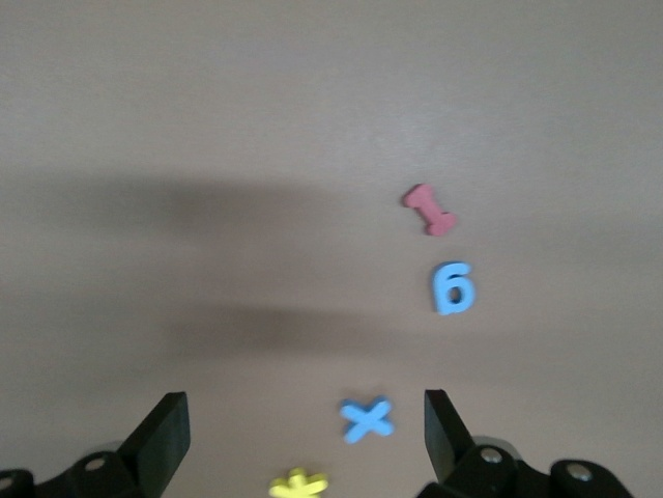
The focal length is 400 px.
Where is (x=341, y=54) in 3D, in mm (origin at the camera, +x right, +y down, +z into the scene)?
(4, -113, 230)

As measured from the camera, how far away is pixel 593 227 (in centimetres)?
25.8

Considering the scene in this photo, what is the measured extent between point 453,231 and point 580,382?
0.145 meters

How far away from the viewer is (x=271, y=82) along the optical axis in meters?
0.230

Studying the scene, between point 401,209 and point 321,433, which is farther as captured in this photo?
point 321,433

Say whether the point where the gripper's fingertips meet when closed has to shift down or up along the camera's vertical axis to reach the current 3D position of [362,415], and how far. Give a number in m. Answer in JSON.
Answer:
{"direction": "down", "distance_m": 0.050}

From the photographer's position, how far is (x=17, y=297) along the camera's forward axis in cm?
24.4

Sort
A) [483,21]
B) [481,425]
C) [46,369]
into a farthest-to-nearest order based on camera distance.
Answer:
[481,425] > [46,369] > [483,21]

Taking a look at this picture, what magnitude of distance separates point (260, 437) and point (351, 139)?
205 millimetres

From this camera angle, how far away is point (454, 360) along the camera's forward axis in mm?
270

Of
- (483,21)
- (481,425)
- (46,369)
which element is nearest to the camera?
(483,21)

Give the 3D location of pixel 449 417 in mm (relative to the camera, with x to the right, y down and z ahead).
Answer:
(36, 52, 125)

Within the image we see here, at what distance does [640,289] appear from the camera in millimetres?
269

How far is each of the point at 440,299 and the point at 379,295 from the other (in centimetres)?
3.8

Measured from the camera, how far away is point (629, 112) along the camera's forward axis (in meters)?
0.246

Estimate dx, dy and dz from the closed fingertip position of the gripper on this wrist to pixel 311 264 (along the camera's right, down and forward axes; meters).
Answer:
(-0.003, -0.051, 0.088)

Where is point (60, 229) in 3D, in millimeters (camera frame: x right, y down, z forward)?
(-164, -12, 238)

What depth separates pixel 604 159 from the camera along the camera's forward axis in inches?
9.86

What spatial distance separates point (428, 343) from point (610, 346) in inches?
5.09

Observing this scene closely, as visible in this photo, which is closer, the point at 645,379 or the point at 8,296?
the point at 8,296

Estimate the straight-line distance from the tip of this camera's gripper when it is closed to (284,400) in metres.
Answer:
0.114

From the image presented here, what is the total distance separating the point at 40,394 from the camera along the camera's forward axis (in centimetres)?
25.6

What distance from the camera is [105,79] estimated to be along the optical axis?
224 millimetres

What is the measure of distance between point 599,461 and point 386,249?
0.228 meters

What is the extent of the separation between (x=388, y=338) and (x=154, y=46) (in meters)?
0.224

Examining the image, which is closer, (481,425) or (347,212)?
(347,212)

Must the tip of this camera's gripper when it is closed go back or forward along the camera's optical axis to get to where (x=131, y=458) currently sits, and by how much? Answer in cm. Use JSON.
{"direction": "back", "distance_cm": 5.2}
